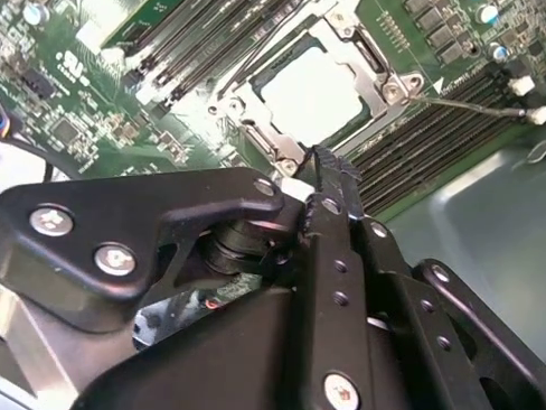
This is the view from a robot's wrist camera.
Q: Which of pixel [45, 329] and pixel [65, 92] is at the front, depth-wise?
[A] pixel [45, 329]
[B] pixel [65, 92]
A: [A]
Q: I need the actual distance from pixel [394, 67] to pixel [65, 92], not the on-screen one.
[A] 12.0 centimetres
[B] 26.0 centimetres
[C] 17.7 centimetres
[D] 8.2 centimetres
A: [C]
Q: How far away does pixel [394, 67] sit from the point where this was shot?
[A] 42.9 centimetres
[B] 154.7 centimetres
[C] 81.5 centimetres
[D] 22.6 centimetres
A: [D]
Q: Tell me the distance from the camera to pixel [282, 8].
[A] 103.5 centimetres
[B] 47.2 centimetres
[C] 226.8 centimetres
[D] 21.5 centimetres
A: [D]
Q: So how far away from us is pixel [529, 28] in this picture?
[A] 12.0 centimetres
[B] 37.6 centimetres
[C] 21.3 centimetres
[D] 66.6 centimetres
A: [C]
Q: How far away does pixel [9, 15] sit from the point where this was shot?
[A] 39.7 centimetres
[B] 22.7 centimetres
A: [B]
